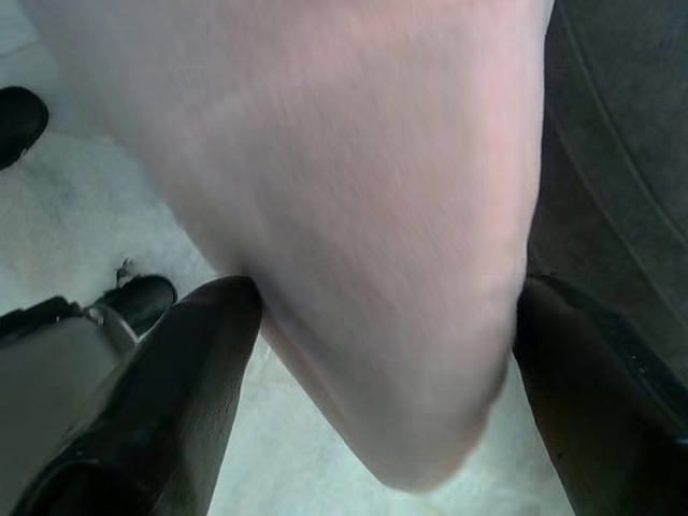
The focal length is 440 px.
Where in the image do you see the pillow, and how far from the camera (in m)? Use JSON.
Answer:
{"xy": [355, 214], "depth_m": 0.068}

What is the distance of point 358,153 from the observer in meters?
0.067

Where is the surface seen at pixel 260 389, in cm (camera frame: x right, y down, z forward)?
(-11.8, 20.9, 62.7)

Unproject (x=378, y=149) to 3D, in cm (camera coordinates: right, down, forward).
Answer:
(0.6, -1.5, 6.6)

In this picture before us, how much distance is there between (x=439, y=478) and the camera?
0.100 metres

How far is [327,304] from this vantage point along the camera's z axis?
7.5 cm

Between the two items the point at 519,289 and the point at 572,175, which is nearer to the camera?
the point at 519,289

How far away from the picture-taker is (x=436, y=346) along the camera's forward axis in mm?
73

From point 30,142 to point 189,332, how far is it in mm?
622

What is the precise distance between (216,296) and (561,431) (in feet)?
0.212

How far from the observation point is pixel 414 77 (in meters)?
0.063

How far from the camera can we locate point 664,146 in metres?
0.331

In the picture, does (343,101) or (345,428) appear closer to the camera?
(343,101)

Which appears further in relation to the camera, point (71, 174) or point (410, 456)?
point (71, 174)

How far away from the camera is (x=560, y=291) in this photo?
7.6 centimetres

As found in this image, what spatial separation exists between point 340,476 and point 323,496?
38mm

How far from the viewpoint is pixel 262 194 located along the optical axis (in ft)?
0.250

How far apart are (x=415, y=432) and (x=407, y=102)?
60 millimetres
